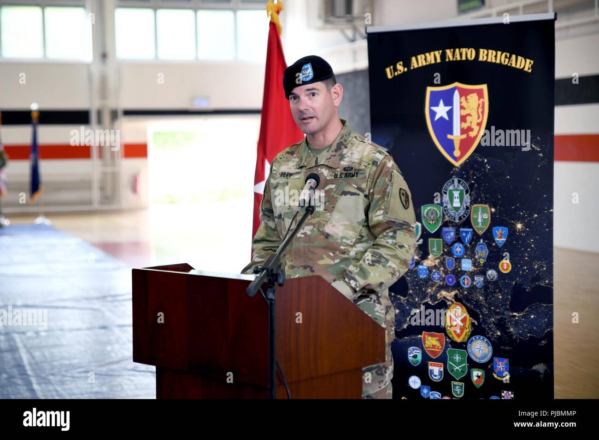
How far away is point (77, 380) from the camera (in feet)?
14.7

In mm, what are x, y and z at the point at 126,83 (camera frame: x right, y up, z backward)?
(-4025, 3186, -16203)

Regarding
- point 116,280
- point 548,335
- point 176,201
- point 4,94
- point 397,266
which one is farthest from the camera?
point 176,201

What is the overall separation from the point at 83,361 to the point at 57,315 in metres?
1.59

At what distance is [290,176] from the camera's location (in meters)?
2.40

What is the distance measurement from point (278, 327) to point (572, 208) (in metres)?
8.73

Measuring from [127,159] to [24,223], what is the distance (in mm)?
3161

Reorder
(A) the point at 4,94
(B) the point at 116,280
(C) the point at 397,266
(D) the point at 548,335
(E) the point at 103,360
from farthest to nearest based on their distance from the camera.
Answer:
(A) the point at 4,94 > (B) the point at 116,280 > (E) the point at 103,360 > (D) the point at 548,335 > (C) the point at 397,266

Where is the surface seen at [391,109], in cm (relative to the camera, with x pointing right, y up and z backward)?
(46, 55, -343)

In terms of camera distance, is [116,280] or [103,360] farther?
[116,280]

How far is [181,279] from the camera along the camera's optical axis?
1730 millimetres

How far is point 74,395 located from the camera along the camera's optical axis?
4.18 m

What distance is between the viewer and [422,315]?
135 inches

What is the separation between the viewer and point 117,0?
1606cm

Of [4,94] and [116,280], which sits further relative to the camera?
[4,94]

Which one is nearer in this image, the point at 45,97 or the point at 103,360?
the point at 103,360

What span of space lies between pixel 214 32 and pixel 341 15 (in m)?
4.50

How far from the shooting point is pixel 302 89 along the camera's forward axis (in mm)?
2209

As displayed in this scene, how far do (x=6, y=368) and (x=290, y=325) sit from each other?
374 cm

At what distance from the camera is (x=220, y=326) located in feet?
5.45

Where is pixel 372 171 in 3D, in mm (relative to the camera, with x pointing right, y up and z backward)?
(237, 157, -2270)

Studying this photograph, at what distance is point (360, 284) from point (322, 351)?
318 mm

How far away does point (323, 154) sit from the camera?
236cm
